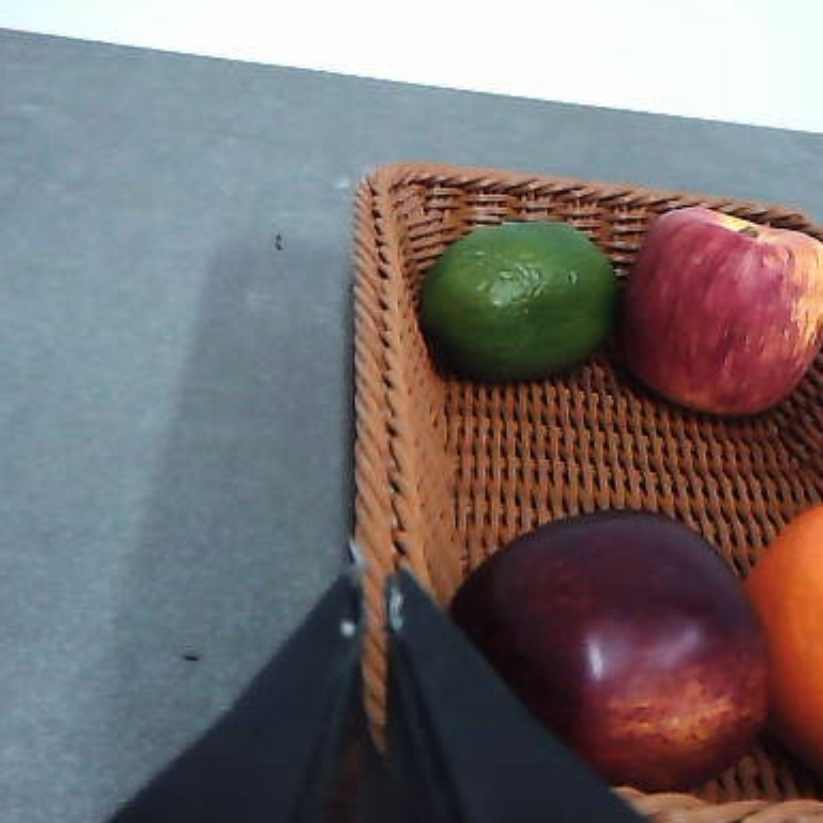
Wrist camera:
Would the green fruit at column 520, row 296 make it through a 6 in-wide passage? yes
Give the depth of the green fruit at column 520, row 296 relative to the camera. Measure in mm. 334 mm
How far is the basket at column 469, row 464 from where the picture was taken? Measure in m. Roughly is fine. 0.32 m
